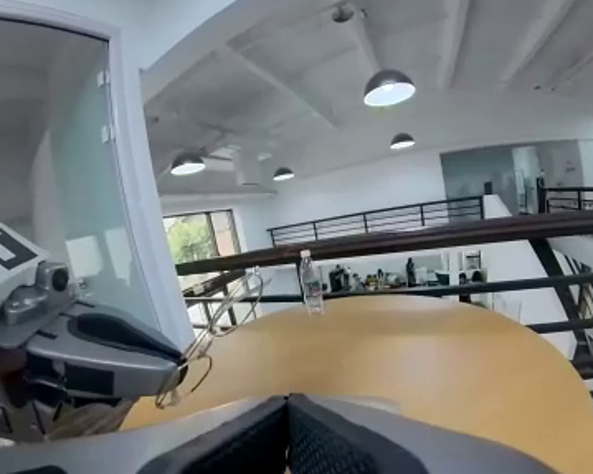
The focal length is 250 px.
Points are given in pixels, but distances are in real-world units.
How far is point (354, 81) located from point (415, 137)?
2.018 meters

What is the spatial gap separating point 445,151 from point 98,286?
6.507 m

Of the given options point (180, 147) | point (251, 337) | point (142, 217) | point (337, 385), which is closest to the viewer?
point (337, 385)

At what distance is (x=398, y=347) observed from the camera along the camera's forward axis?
0.541 m

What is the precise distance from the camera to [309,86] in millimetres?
4251

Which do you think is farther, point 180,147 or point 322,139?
point 322,139

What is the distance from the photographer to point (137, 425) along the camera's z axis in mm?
387

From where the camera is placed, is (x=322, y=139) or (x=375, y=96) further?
(x=322, y=139)

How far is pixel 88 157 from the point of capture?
1154mm

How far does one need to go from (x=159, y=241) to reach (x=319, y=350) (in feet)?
3.295

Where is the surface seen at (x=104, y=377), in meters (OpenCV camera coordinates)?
(-0.119, 0.084, 0.117)

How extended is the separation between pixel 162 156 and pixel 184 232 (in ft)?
6.363

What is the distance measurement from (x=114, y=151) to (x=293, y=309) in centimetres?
115.2

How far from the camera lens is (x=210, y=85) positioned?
3.446 metres

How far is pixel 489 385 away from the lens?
34.0 centimetres

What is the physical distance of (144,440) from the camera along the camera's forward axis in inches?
2.05

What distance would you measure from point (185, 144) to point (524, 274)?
5.999 meters

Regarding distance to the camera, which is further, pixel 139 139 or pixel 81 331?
pixel 139 139

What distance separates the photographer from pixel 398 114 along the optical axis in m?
5.286

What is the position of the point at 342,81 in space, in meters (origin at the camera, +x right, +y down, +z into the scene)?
(0.840, -2.855, 4.241)

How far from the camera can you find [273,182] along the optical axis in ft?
21.965

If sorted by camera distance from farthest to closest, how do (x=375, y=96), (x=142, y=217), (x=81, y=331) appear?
(x=375, y=96) → (x=142, y=217) → (x=81, y=331)

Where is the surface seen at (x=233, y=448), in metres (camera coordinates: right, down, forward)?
(-0.020, 0.067, 0.062)
